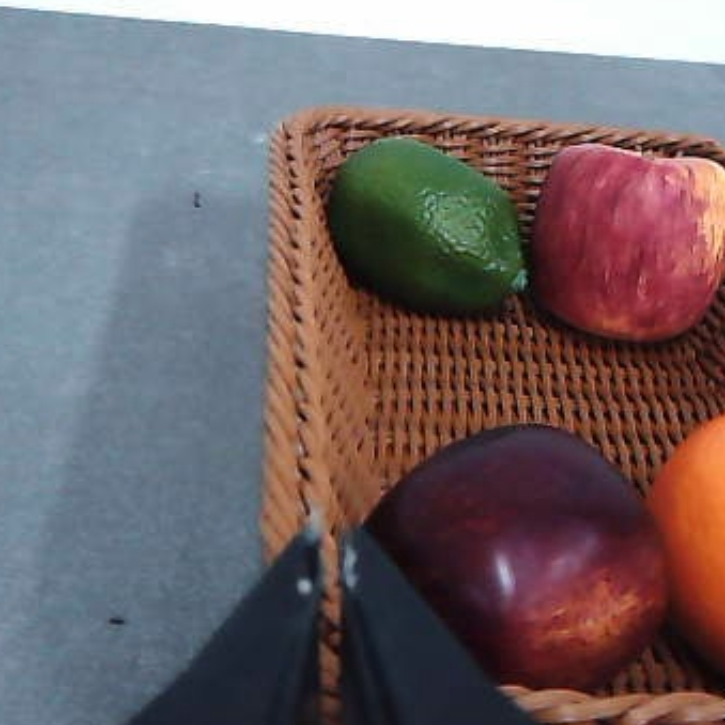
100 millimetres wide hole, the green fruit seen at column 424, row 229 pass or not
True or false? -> true
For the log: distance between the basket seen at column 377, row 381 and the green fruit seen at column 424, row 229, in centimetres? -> 5.8 centimetres
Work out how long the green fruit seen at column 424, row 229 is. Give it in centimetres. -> 8.0 centimetres
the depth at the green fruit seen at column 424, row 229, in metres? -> 0.349 metres
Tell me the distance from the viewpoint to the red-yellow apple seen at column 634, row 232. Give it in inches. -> 13.1 inches
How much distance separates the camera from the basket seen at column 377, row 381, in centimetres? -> 33.6 centimetres
